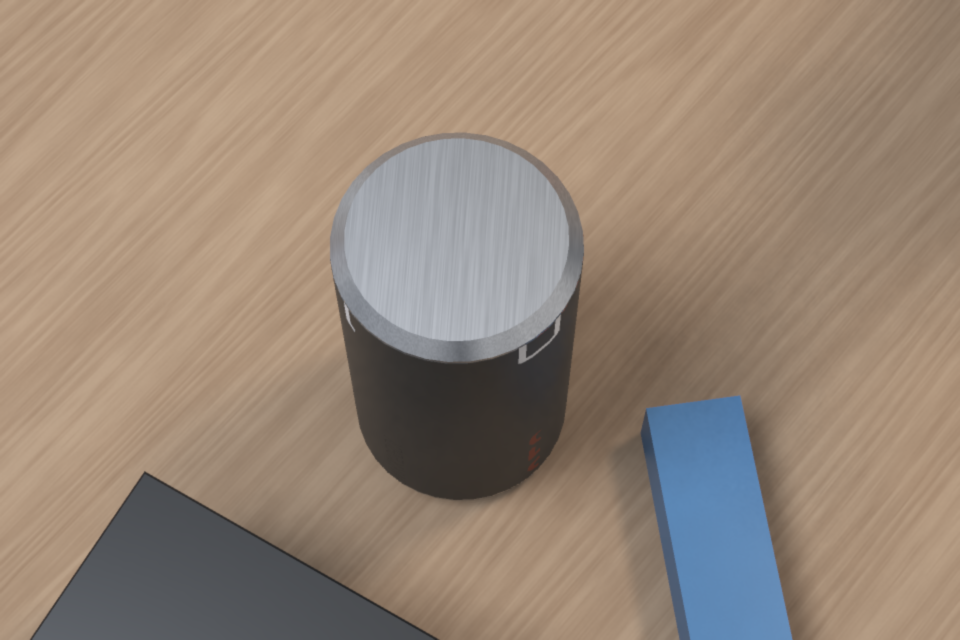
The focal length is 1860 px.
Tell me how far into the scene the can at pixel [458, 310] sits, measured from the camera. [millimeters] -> 472
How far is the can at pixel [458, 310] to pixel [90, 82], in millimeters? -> 225
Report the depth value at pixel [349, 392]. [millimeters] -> 594
